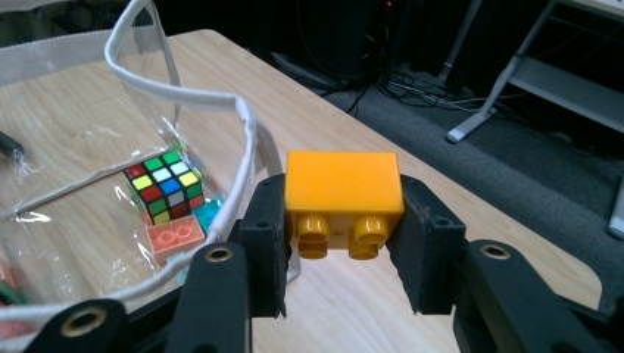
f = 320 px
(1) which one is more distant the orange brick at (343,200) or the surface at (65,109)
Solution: It would be the surface at (65,109).
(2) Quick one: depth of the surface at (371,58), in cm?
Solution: About 187.2 cm.
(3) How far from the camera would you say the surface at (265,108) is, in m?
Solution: Looks like 0.517 m.
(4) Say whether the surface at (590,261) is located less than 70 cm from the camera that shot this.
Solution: no
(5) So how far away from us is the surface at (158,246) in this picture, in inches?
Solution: The camera is 11.5 in from the surface at (158,246).
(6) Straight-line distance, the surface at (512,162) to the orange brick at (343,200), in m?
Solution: Around 1.843 m.
